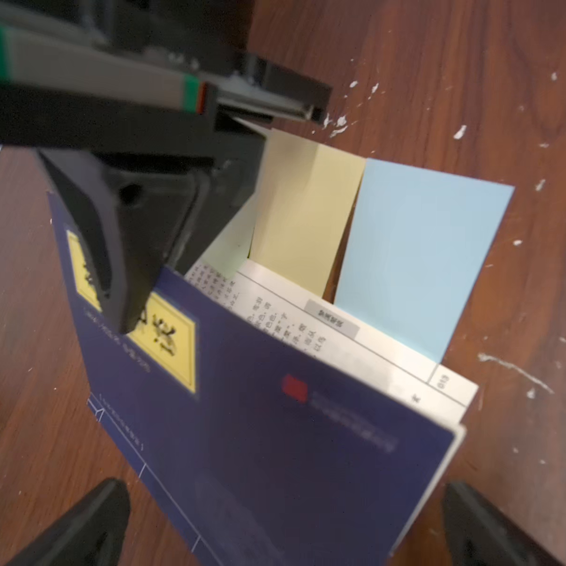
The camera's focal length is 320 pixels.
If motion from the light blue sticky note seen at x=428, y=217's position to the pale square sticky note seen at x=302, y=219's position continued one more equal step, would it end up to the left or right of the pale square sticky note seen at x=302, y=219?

Left.

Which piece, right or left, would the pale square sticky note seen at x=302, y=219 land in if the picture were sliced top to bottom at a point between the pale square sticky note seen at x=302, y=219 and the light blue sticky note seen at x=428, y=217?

Left.

